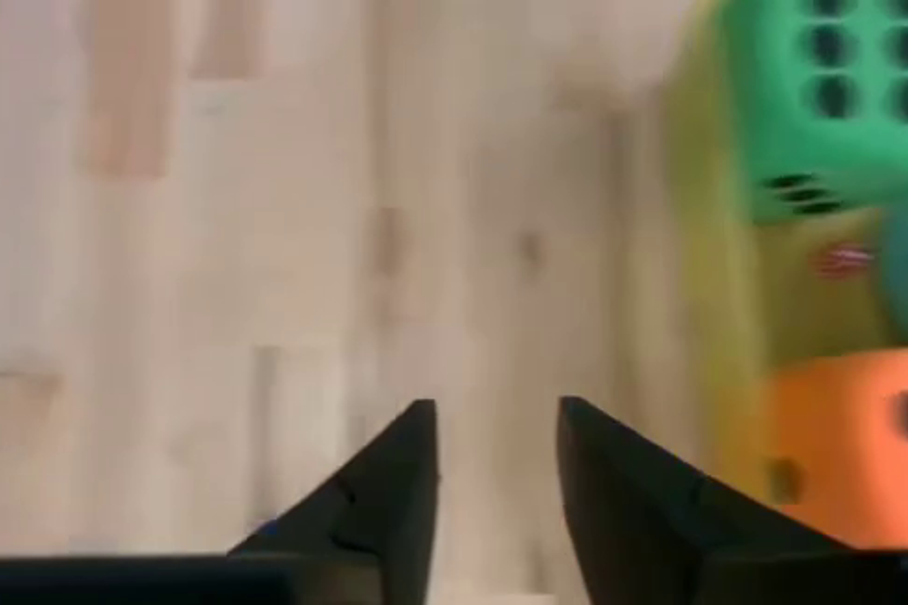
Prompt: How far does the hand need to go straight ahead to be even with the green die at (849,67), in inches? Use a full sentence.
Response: The along-axis distance from the fingertips to the green die at (849,67) works out to 5.1 inches.

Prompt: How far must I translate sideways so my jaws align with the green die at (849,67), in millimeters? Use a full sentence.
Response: To be in line with the green die at (849,67), the fingertips should slide 125 millimeters right.

